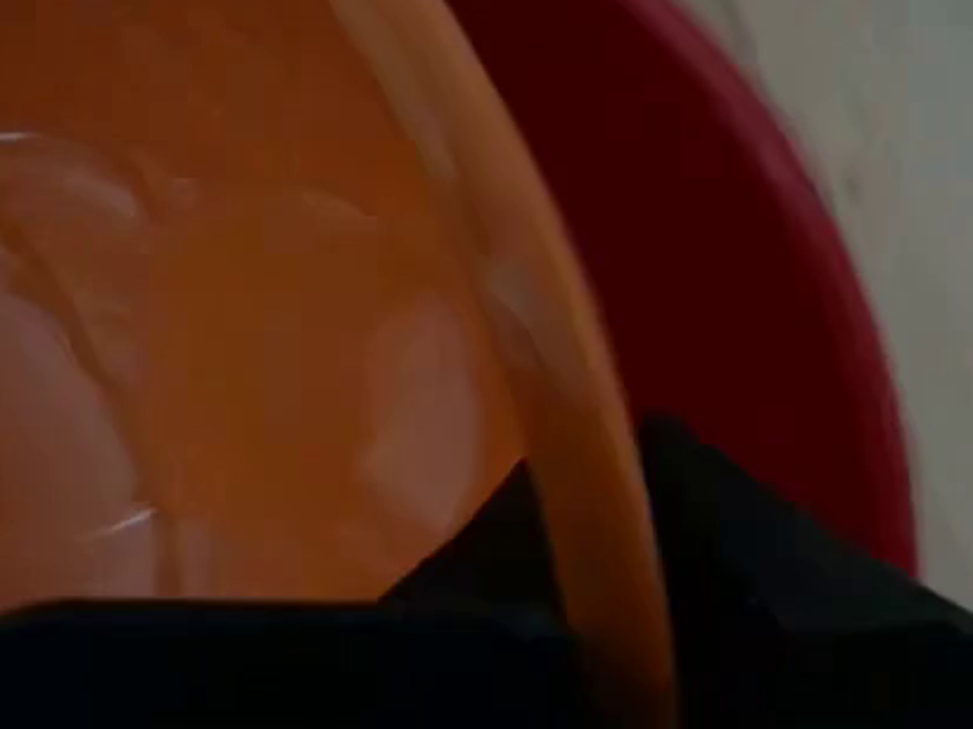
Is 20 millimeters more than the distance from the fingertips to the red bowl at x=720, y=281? No.
